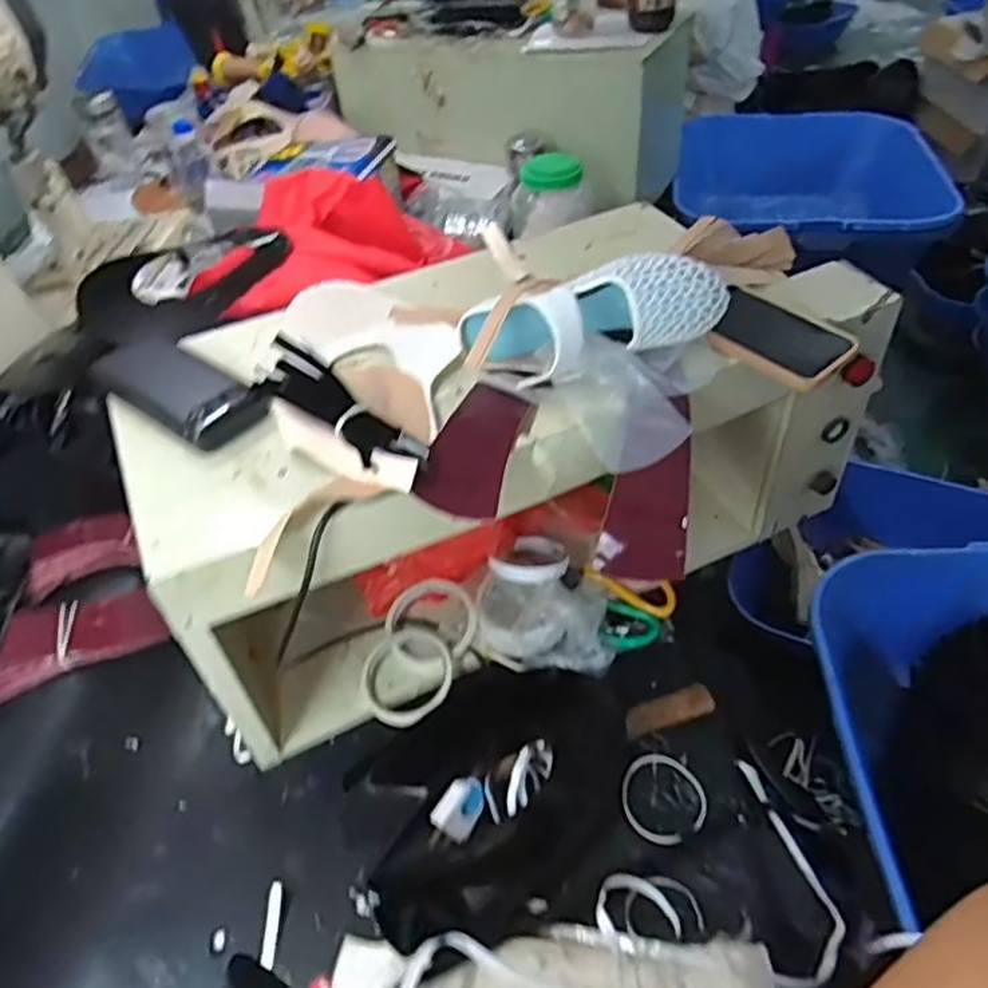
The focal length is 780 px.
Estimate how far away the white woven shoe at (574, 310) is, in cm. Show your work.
Edge pixels: (468, 351), (724, 281)
Actual size parallel to the image plane ≈ 21.5 cm
Size in pixels = sqrt((724 - 468)^2 + (351 - 281)^2) = 265 px
Distance from the camera = focal length * actual size / size in pixels = 780 * 21.5 / 265 = 63.3 cm
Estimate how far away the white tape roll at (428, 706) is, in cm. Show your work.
Edge pixels: (406, 628), (406, 728)
Actual size parallel to the image plane ≈ 9.7 cm
Size in pixels = 728 - 628 = 100 px
Distance from the camera = focal length * actual size / size in pixels = 780 * 9.7 / 100 = 75.7 cm
